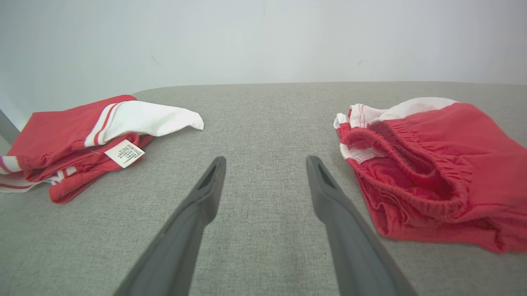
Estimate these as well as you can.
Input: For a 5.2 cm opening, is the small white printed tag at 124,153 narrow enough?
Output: Yes
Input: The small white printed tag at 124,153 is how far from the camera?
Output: 22.0 cm.
